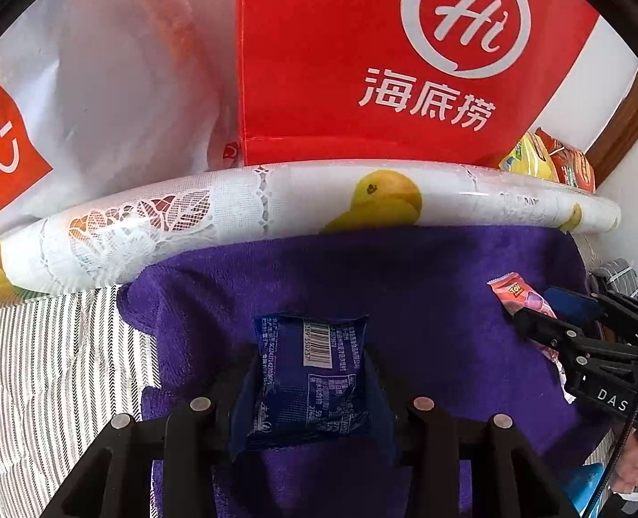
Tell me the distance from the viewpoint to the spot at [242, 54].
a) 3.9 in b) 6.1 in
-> a
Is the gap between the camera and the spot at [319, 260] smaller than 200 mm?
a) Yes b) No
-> a
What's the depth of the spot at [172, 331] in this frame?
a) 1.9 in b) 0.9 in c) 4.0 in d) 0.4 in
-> c
